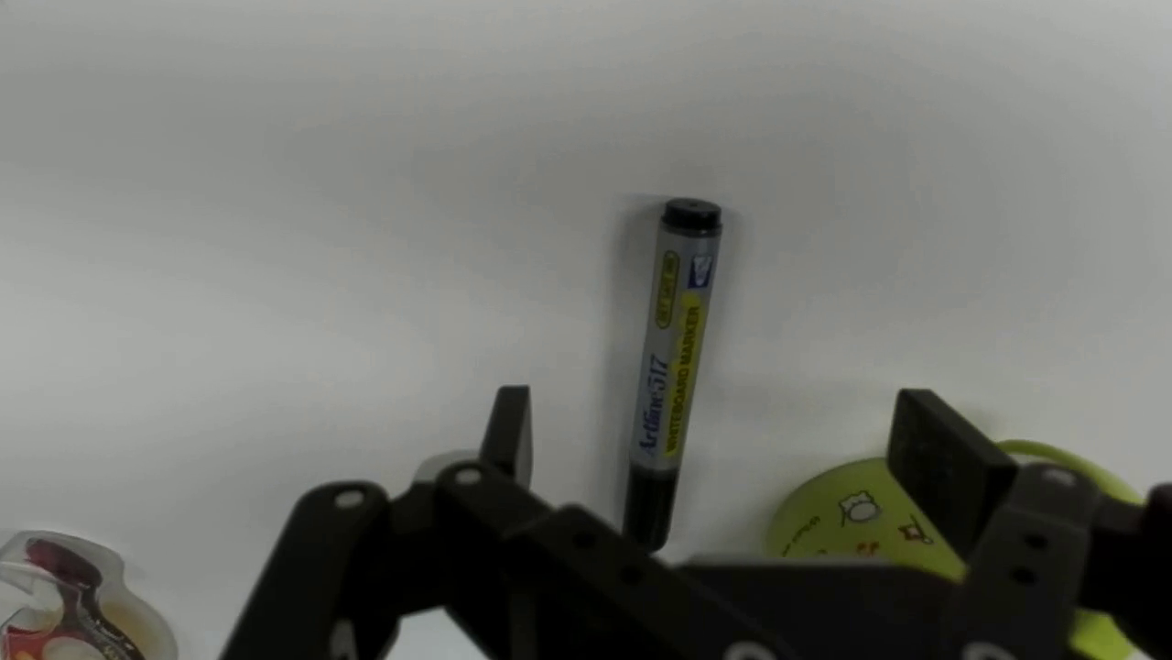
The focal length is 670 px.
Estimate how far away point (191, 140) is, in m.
0.206
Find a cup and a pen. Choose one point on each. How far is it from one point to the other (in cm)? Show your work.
Cup: at (848, 516), depth ≈ 22.0 cm
Pen: at (689, 223), depth ≈ 19.2 cm
Offset across the image ≈ 10.7 cm
Depth offset = 22.0 - 19.2 = 2.8 cm
Straight-line distance = √(offset across the image² + depth offset²) = √(10.7² + 2.8²) = 11.1 cm
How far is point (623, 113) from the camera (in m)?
0.195
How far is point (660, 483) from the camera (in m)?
0.231
